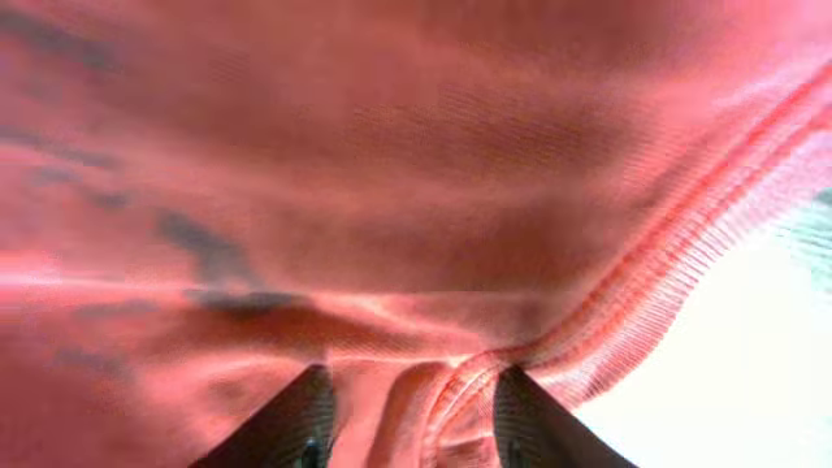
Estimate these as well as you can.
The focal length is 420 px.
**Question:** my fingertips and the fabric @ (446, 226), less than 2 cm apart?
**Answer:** no

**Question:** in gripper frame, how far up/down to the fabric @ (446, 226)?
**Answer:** up by 3.4 cm

